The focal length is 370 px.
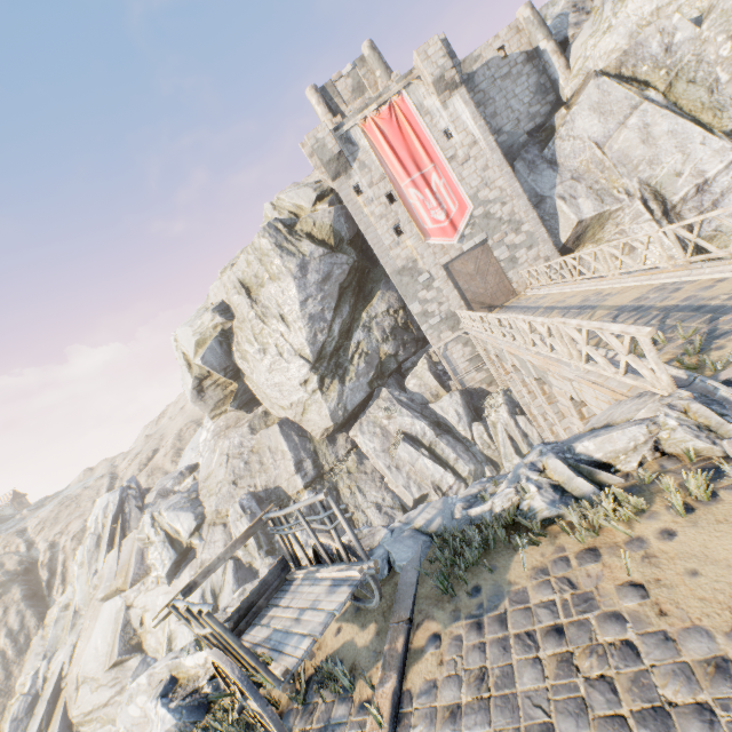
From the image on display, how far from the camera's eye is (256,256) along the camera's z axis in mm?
25391

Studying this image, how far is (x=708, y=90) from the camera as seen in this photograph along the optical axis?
17.9m

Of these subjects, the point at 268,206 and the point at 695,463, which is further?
the point at 268,206

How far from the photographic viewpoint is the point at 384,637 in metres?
4.30

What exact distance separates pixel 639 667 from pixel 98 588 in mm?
35128

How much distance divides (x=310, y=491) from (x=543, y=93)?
2895 cm

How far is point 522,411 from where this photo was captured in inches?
835

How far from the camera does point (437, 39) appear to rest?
2002 cm

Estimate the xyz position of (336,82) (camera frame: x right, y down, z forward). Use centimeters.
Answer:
(-209, -2025, 2619)

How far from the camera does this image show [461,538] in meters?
4.95

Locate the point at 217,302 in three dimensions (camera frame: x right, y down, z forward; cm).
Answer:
(-1164, -499, 2877)

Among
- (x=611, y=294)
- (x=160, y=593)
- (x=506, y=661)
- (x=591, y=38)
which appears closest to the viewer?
(x=506, y=661)

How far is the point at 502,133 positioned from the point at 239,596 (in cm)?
2781

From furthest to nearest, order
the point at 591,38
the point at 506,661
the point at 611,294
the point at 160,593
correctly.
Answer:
the point at 160,593 > the point at 591,38 > the point at 611,294 > the point at 506,661

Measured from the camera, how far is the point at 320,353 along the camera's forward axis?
2362 cm

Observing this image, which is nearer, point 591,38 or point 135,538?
point 591,38

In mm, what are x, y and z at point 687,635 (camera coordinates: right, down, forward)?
(2369, 1982, 2693)

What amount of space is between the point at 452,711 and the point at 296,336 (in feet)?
71.2

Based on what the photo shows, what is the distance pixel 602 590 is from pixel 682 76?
26.5 metres

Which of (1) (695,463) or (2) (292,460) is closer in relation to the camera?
(1) (695,463)

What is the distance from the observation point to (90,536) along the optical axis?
2989 centimetres

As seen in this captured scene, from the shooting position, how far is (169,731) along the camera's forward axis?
4.71 meters

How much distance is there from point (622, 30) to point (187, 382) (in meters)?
36.5
